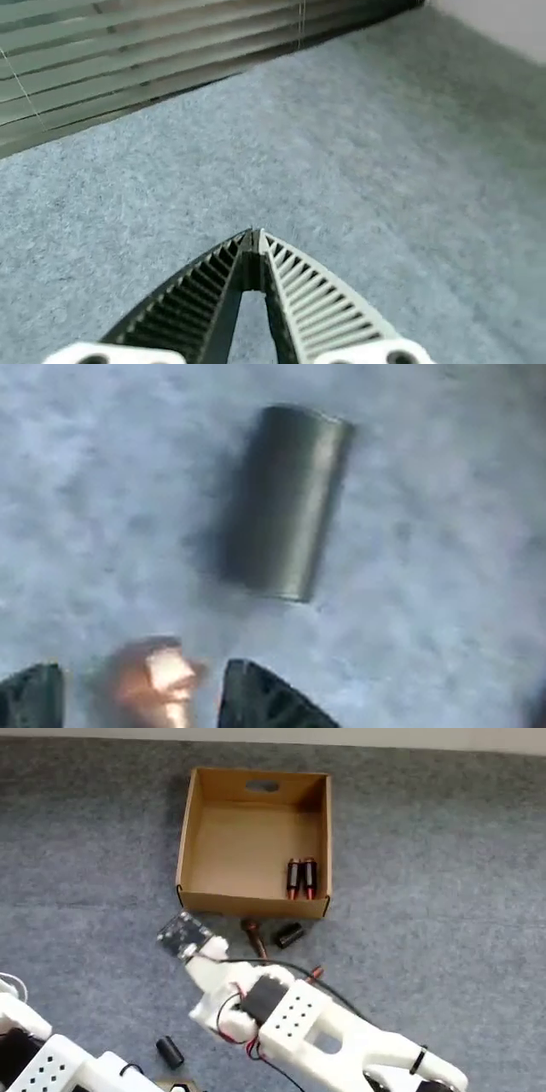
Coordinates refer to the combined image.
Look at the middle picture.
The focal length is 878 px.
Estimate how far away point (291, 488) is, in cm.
16.6
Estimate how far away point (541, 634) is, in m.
0.17
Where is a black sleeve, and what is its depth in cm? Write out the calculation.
Pixel: (283, 527)
Edge pixels: (260, 592), (308, 409)
Span in pixels = sqrt((308 - 260)^2 + (592 - 409)^2) = 189 px
Actual span ≈ 3.6 cm
Distance from the camera = focal length * actual span / span in pixels = 878 * 3.6 / 189 = 16.7 cm
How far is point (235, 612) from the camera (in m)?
0.18
